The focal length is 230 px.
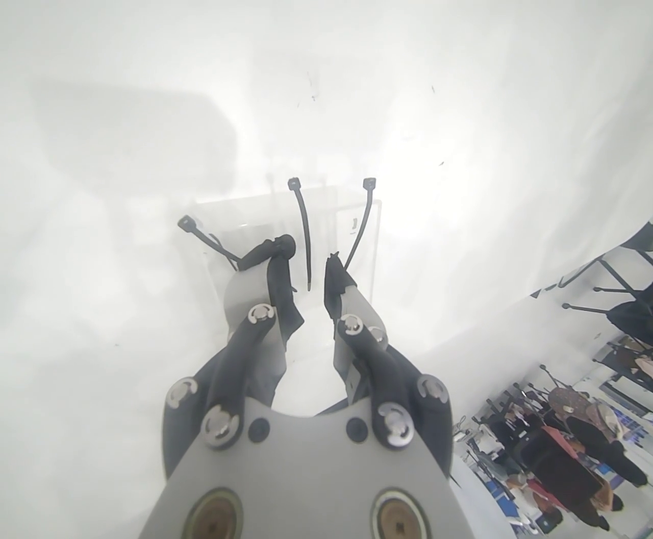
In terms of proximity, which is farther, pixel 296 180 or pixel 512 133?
pixel 512 133

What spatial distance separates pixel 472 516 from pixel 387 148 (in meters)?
0.364

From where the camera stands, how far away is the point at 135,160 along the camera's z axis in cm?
10.3

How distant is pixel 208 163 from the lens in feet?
0.371

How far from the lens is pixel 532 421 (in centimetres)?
279.3

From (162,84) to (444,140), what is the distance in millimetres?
167

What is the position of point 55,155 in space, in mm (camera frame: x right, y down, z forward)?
(-106, -46, 93)

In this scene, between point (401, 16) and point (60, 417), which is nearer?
point (401, 16)

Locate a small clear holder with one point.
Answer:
[357, 214]

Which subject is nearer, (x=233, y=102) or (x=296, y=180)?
(x=233, y=102)

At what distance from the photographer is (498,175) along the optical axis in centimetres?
19.2

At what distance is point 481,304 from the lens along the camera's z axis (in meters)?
0.280

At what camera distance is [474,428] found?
3202 mm

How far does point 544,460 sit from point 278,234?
4.027 metres

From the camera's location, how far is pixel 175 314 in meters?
0.142

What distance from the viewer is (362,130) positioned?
13.4 centimetres

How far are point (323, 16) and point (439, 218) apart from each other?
0.496 feet

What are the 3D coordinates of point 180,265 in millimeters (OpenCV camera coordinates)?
(-76, -1, 130)
